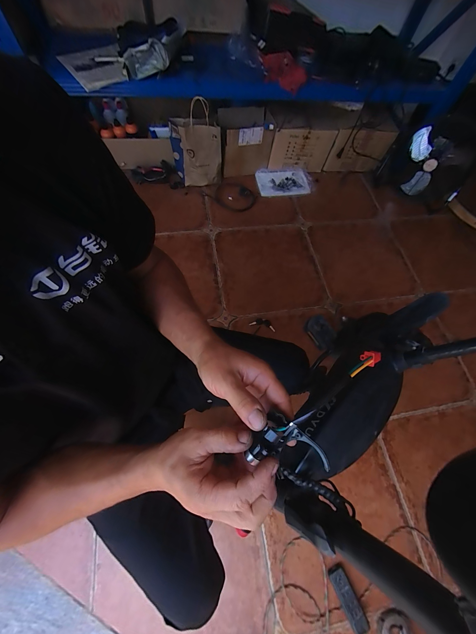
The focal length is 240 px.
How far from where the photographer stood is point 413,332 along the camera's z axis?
0.608 metres

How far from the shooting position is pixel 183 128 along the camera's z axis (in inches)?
41.64

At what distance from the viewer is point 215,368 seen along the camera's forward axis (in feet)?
0.838

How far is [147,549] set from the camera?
16.04 inches

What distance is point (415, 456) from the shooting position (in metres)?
0.859

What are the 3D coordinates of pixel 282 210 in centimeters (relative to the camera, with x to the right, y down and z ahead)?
(24.1, -57.1, 128.8)

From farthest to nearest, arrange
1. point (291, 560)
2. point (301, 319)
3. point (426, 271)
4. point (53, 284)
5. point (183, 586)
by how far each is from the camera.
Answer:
point (426, 271)
point (301, 319)
point (291, 560)
point (183, 586)
point (53, 284)

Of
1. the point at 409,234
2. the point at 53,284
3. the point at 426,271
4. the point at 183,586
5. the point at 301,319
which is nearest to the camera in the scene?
the point at 53,284

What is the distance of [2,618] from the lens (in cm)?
62.1

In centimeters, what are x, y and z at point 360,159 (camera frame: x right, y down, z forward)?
(70.7, -91.3, 138.7)

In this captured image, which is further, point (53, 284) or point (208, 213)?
point (208, 213)

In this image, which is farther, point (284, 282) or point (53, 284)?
point (284, 282)

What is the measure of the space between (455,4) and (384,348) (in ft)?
5.647

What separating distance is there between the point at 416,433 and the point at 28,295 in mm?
1182

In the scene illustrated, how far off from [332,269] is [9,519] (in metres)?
1.315

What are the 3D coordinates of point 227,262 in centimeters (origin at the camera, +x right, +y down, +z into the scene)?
(-4.7, -25.5, 111.5)

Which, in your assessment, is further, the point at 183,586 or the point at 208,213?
the point at 208,213

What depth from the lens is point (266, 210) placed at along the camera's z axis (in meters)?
1.276

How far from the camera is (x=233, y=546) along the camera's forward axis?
0.720 m

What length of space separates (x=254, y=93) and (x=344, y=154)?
0.622 metres

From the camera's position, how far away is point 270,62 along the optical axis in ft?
3.219

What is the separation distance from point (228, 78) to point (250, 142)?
249mm

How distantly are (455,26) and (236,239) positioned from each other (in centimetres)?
156.5
